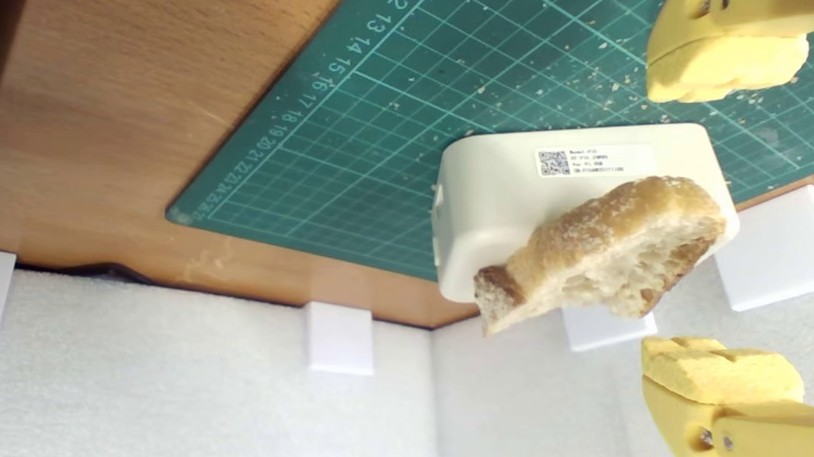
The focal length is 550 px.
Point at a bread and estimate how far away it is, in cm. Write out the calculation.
Position in the image: (635, 265)
Endpoints: (483, 324), (718, 207)
Span in pixels = √((718 - 483)² + (324 - 207)²) = 263 px
Real span ≈ 13.6 cm
Depth = focal length × real span / span in pixels = 550 × 13.6 / 263 = 28.4 cm
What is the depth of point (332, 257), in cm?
46.5
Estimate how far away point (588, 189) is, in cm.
29.0
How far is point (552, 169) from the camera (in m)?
0.295
